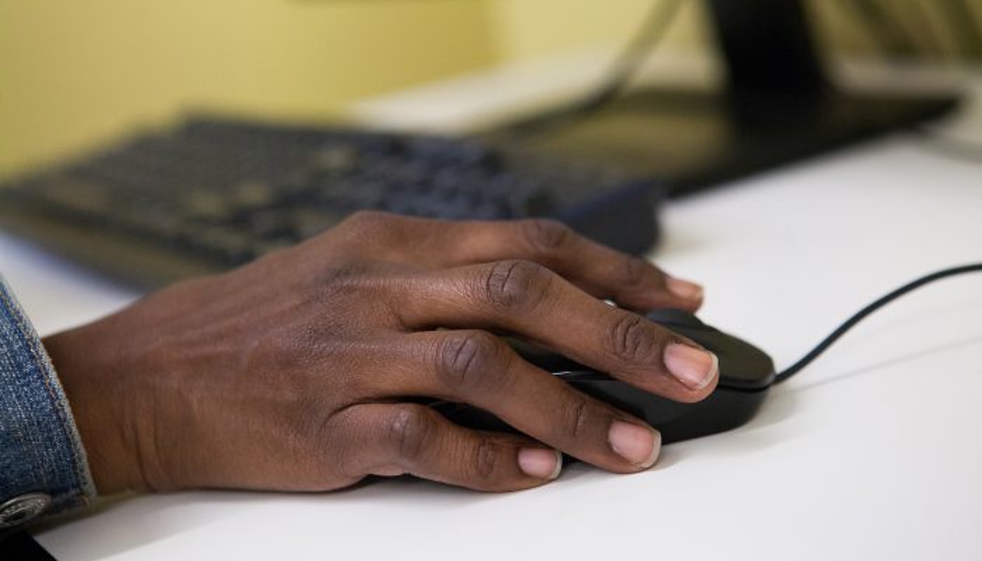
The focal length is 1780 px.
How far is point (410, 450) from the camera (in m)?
0.495
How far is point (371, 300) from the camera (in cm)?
52.4
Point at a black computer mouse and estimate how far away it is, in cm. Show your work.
Pixel: (655, 408)
Endpoints: (434, 406), (773, 377)
Size in pixels = sqrt((773 - 434)^2 + (406 - 377)^2) = 340 px
Actual size: about 9.6 cm
Depth = focal length * actual size / size in pixels = 1780 * 9.6 / 340 = 50.3 cm
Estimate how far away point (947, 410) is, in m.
0.489
